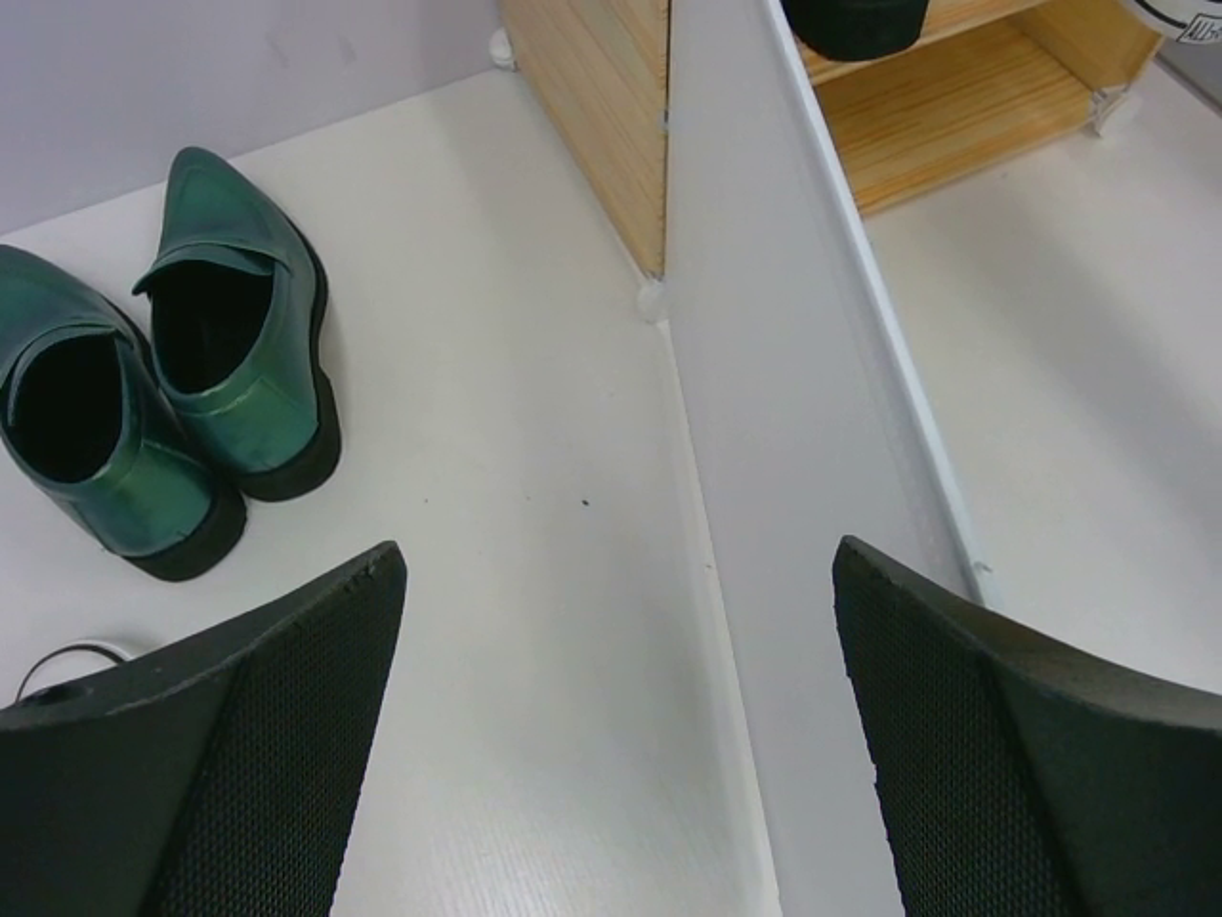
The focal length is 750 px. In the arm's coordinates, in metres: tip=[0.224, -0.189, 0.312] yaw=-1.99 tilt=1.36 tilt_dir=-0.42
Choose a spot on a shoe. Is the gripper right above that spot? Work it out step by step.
Shoe: at (235, 281)
Going straight down, the gripper lands at: (635, 747)
Error right in the image ≈ -0.251 m
Error up in the image ≈ 0.274 m
Image right, in the arm's axes = (cos(yaw), sin(yaw)) = (cos(-1.99), sin(-1.99)) = (-0.407, -0.913)
Image up, in the arm's axes = (-sin(yaw), cos(yaw)) = (0.913, -0.407)
Move = error right × image right + error up × image up = -0.251 × (-0.407, -0.913) + 0.274 × (0.913, -0.407) = (0.352, 0.118) m
Goal = tip + move = (0.224, -0.189) + (0.352, 0.118) = (0.576, -0.071) m
Length of the move = √(0.352² + 0.118²) = 0.371 m
Lined up (within 0.02 m)? 0.371 ≥ 0.02, so no
